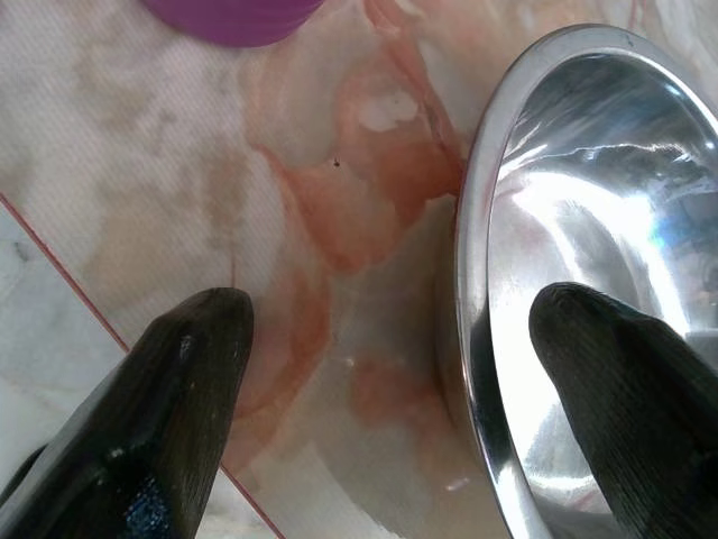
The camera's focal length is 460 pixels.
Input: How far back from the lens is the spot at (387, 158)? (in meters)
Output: around 0.136 meters
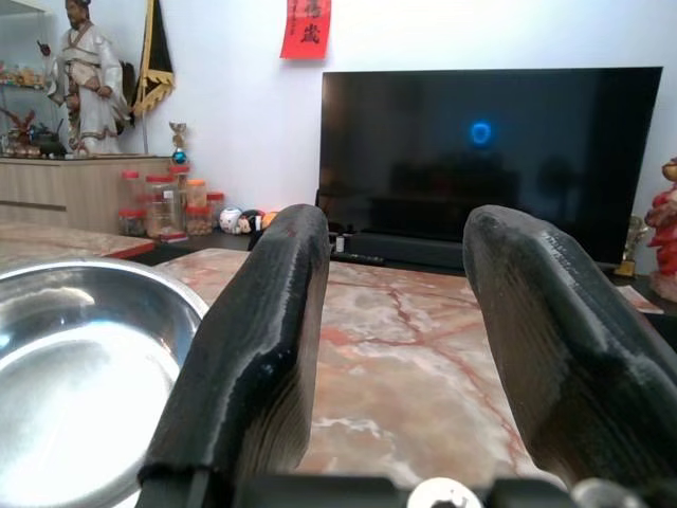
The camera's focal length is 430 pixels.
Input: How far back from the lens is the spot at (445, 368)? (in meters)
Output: around 0.472 meters
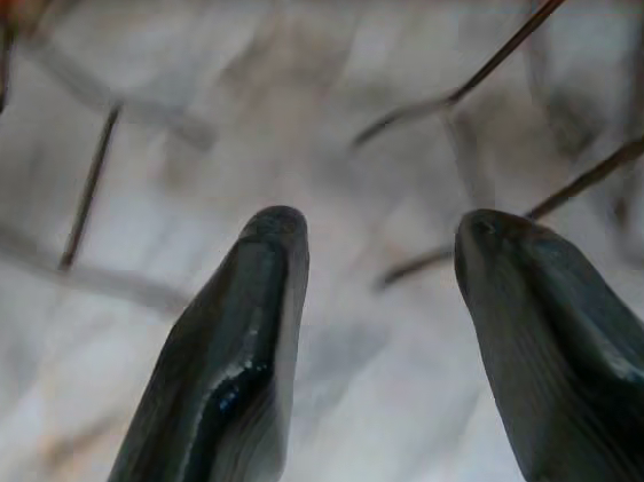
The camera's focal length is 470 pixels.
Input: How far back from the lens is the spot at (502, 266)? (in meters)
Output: around 0.076 meters
